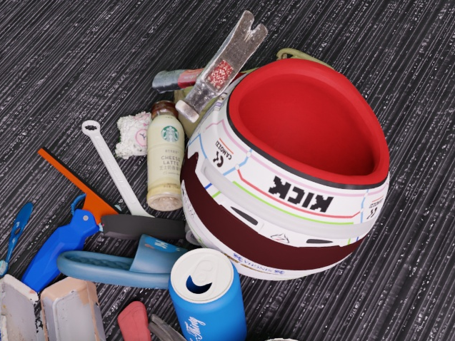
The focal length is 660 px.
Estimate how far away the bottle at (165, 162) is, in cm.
95.3
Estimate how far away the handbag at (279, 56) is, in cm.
98.5
